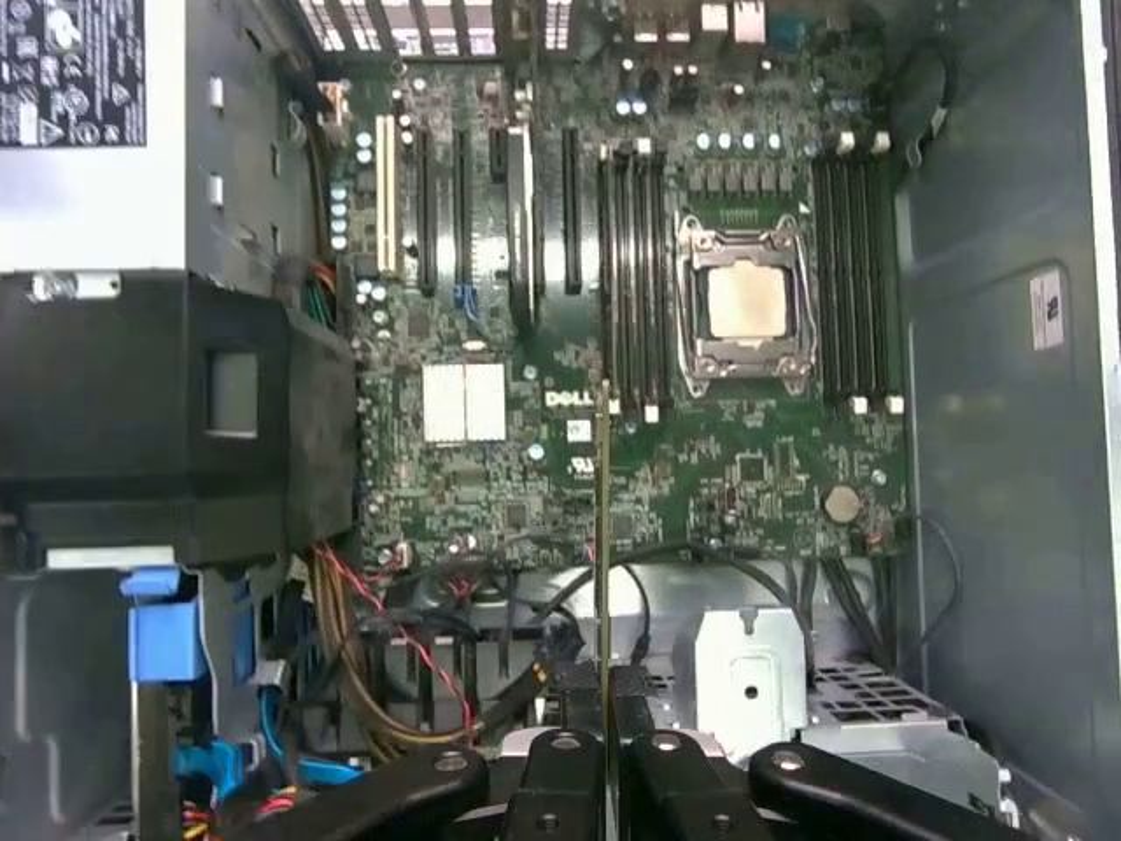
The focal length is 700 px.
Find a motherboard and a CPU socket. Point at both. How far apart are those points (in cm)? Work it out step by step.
Motherboard: at (659, 226), depth ≈ 38.9 cm
CPU socket: at (745, 307), depth ≈ 38.5 cm
Gap in the image plane ≈ 6.6 cm
Depth gap = 38.9 − 38.5 = 0.4 cm
Straight-line distance = √(gap in the image plane² + depth gap²) = √(6.6² + 0.4²) = 6.6 cm
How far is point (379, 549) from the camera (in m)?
0.379
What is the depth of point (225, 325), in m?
0.246
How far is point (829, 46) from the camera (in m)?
0.391
